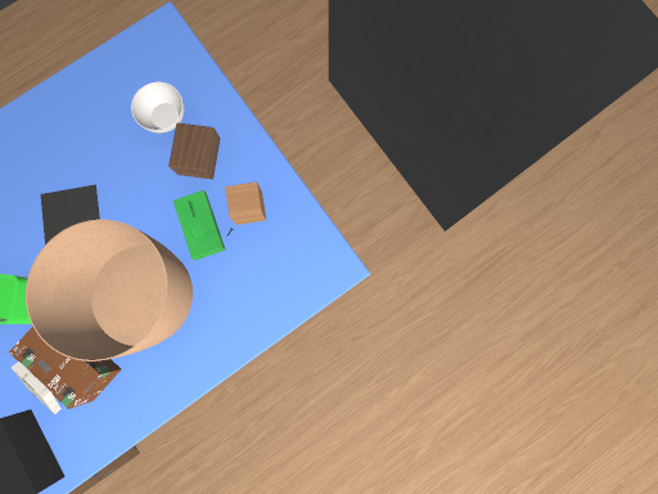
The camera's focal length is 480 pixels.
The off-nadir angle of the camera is 9 deg.
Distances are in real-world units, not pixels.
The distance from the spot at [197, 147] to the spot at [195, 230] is 5.3 inches.
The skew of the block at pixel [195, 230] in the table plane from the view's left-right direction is 70 deg.
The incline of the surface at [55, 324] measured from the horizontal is 88 deg.
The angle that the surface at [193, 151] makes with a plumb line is 90 deg.
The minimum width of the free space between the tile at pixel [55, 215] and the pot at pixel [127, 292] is 1.4 inches.
